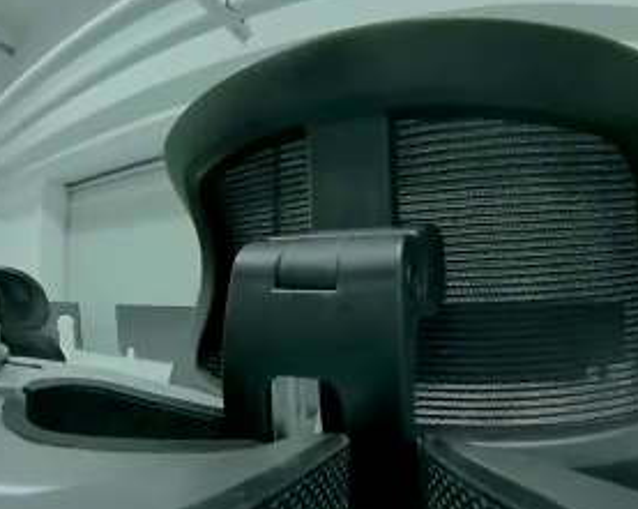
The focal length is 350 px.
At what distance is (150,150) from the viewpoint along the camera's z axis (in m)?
1.811

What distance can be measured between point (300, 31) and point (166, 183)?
1065 millimetres

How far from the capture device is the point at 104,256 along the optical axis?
2.048m

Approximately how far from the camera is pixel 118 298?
1.971 meters

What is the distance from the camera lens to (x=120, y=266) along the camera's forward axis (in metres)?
1.977

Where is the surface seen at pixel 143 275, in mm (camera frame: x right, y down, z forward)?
(-967, 105, 1887)

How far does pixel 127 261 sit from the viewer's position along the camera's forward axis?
76.86 inches

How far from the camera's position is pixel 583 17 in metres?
0.842

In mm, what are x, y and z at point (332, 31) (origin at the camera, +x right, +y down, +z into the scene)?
(23, -824, 1183)

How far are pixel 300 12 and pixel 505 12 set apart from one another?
719mm

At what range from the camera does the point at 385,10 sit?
3.537 feet

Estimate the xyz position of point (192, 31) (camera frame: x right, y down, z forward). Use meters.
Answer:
(-0.483, -0.802, 1.161)

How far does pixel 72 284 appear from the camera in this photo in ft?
7.192

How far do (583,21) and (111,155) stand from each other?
232.5cm

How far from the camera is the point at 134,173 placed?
77.37 inches
